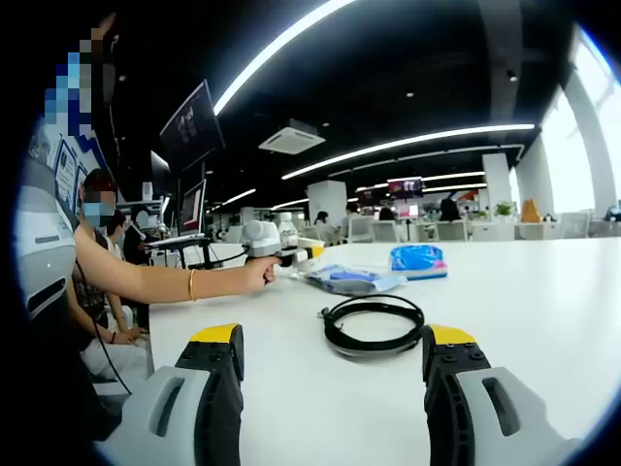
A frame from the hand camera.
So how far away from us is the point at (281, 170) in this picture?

5.40 meters.

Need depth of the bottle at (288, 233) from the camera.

0.56 meters.

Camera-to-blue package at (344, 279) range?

0.41 meters.

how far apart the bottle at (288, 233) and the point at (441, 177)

5.67 meters.

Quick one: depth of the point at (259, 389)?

0.14 meters.

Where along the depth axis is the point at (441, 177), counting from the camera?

4.96 meters.

